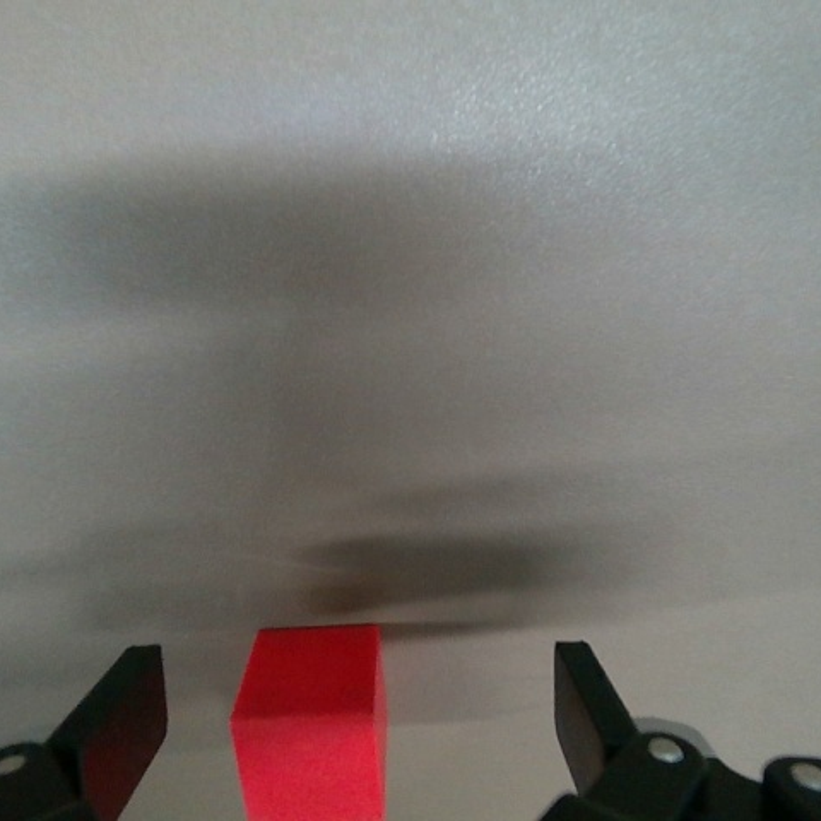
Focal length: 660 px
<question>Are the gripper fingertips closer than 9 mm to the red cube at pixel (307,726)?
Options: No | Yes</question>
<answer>No</answer>
